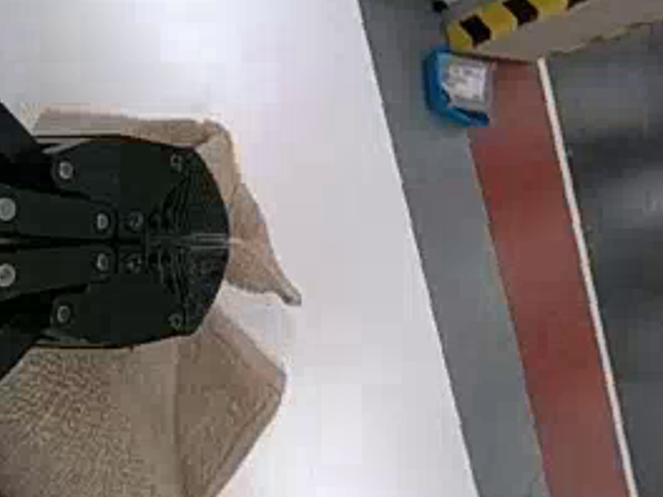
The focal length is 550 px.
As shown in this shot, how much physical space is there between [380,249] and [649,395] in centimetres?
350.7

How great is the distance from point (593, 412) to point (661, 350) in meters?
1.37

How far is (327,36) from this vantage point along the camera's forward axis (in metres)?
0.38

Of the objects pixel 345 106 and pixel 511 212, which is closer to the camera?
pixel 345 106

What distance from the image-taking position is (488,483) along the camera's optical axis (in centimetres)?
180.5

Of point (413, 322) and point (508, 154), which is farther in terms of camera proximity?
point (508, 154)

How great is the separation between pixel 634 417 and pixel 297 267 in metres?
3.26

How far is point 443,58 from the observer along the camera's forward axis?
1830 millimetres

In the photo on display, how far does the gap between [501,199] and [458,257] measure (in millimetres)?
439

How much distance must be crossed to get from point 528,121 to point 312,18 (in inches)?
90.59

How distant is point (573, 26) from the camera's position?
2005mm

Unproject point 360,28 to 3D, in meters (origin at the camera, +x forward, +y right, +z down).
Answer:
(0.404, 0.023, -0.164)

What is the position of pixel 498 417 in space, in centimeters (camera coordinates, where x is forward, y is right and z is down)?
(191.4, 60.8, 61.7)

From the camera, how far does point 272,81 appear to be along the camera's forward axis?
1.125ft

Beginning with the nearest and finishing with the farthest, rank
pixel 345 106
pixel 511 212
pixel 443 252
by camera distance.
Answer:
pixel 345 106, pixel 443 252, pixel 511 212

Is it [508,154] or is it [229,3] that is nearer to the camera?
[229,3]

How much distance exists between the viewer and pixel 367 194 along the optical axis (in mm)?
387

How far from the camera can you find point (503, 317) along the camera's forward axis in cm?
203.1

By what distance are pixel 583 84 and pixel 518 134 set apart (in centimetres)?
109.0

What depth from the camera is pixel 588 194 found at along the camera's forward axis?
2871 mm

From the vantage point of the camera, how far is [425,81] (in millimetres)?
1856

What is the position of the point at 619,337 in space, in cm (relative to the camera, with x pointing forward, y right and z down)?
(291.1, 164.5, 51.3)

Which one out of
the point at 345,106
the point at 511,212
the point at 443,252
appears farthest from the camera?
the point at 511,212
